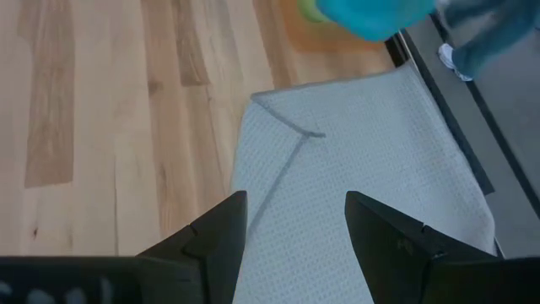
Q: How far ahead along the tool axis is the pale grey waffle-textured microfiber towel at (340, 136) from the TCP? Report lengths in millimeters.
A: 285 millimeters
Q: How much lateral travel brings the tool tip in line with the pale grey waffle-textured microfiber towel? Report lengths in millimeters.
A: right 89 millimeters
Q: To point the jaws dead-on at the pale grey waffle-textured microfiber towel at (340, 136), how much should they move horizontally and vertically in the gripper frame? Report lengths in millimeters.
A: right 89 millimeters and down 61 millimeters
